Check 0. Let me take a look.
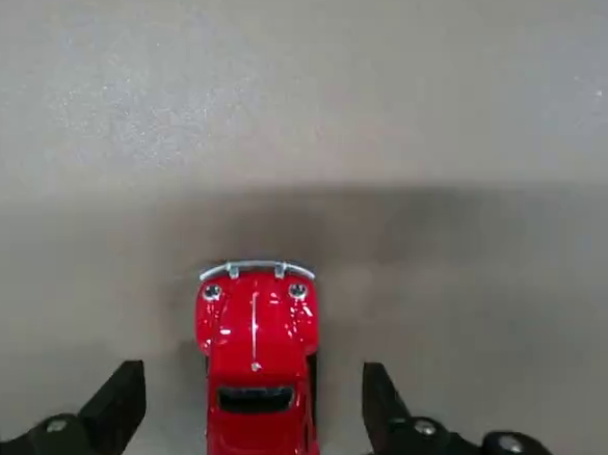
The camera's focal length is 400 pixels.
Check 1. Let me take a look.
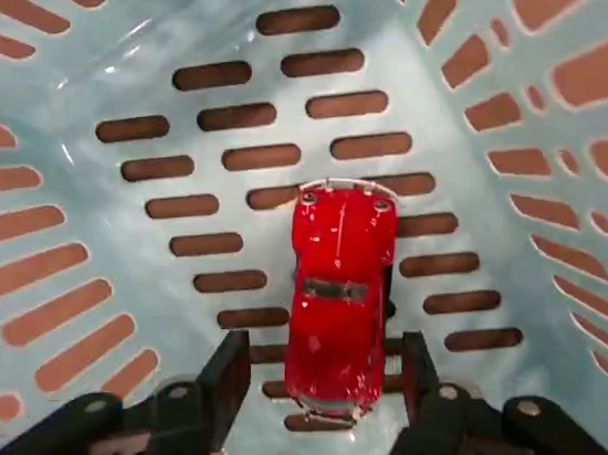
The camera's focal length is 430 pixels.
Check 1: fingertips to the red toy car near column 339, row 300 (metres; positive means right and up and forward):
[+0.004, +0.014, +0.013]
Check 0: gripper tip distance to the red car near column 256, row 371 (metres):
0.023
